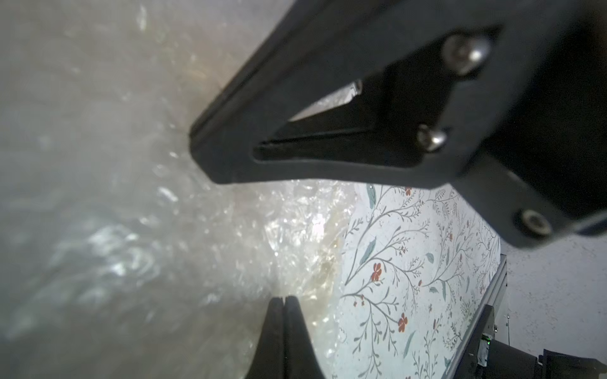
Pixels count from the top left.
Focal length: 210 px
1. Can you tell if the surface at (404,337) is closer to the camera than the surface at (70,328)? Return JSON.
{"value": false}
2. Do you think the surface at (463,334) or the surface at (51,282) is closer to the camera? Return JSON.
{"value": "surface at (51,282)"}
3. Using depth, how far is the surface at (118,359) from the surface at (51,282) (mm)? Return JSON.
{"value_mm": 34}
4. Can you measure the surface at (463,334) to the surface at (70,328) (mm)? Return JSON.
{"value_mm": 447}
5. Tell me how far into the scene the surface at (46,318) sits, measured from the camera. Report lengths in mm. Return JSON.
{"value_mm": 64}
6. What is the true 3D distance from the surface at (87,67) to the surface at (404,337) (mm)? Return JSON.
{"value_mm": 282}
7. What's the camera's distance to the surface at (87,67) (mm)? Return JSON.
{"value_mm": 64}
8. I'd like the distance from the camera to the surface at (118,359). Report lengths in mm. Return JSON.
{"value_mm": 74}
